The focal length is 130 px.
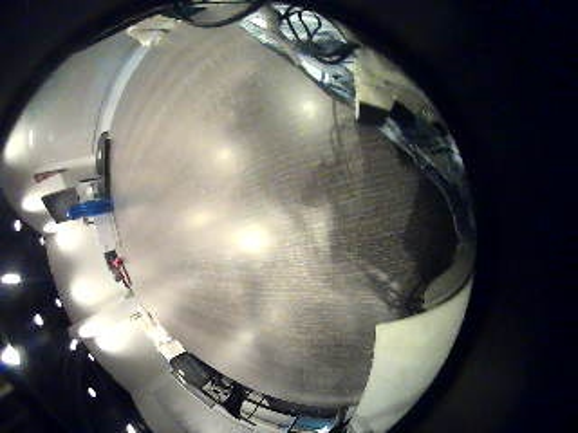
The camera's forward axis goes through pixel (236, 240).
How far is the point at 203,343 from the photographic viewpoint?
0.23m

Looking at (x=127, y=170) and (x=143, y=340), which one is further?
(x=143, y=340)

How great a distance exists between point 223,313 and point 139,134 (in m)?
0.34

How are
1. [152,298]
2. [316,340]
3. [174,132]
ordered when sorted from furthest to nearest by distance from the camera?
[152,298], [174,132], [316,340]

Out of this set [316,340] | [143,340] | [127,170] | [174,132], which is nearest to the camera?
[316,340]

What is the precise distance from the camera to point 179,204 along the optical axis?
0.473 ft

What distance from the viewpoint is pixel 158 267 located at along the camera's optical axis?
0.800ft

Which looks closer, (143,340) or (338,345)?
(338,345)

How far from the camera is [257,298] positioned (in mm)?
113

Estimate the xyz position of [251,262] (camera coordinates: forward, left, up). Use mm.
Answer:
(106, -13, -18)

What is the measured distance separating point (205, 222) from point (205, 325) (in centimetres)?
17.1

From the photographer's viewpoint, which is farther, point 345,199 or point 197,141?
point 197,141

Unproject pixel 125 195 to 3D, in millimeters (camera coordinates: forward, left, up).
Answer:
(293, 298, 121)

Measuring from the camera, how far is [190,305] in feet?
0.66

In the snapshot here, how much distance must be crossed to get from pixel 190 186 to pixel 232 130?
66mm

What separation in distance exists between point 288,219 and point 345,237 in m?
0.04

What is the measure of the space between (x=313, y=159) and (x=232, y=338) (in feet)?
0.69

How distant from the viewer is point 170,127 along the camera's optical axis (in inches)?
4.84

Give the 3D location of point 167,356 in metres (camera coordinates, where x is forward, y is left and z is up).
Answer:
(1.403, 0.972, -1.666)

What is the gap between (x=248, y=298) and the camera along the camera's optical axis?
0.12m

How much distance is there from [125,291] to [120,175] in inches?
191.93

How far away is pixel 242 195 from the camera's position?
0.10 metres

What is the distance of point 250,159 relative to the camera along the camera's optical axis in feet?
0.28
